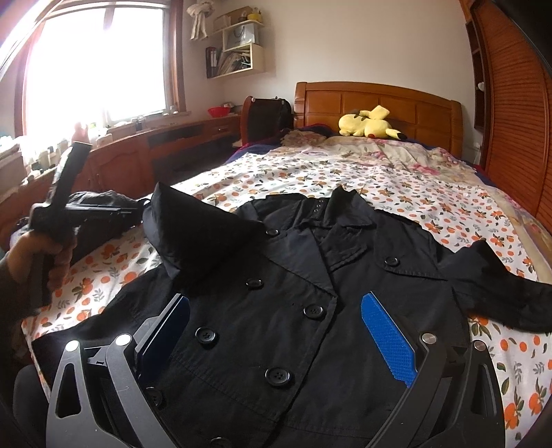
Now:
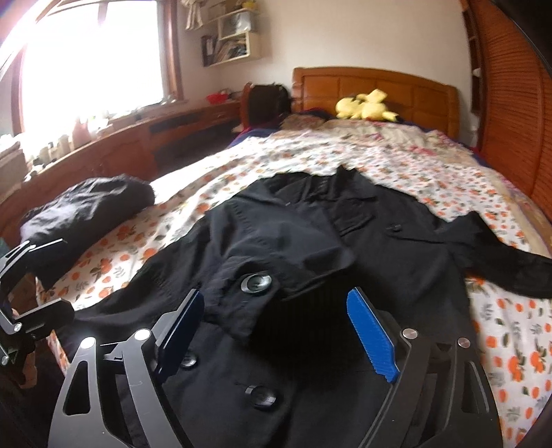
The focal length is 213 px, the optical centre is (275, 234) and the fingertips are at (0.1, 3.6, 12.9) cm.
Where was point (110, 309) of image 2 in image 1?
[85, 335]
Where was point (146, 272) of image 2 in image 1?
[120, 300]
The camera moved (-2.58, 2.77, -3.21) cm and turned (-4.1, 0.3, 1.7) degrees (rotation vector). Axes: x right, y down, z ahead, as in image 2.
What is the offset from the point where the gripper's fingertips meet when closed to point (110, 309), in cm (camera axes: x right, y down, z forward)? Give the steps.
Same point in image 1: (85, 335)
Lens distortion: too large to triangulate
Depth by eye ≈ 21.0 cm
Right of the camera ≈ -22.5 cm
Down from the camera ≈ 10.3 cm
From the fingertips = (right, down, depth) - fingertips = (-22.5, 10.3, 21.0) - (0.1, 3.6, 12.9) = (-22.6, 6.7, 8.1) cm
Between the fingers? no
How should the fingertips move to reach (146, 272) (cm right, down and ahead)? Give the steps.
Same point in image 1: (120, 300)
Lens distortion: too large to triangulate
Depth by eye ≈ 26.4 cm
Right of the camera ≈ -18.9 cm
Down from the camera ≈ 5.6 cm
From the fingertips = (right, down, depth) - fingertips = (-18.9, 5.6, 26.4) - (0.1, 3.6, 12.9) = (-19.0, 2.0, 13.5) cm
Between the fingers? no
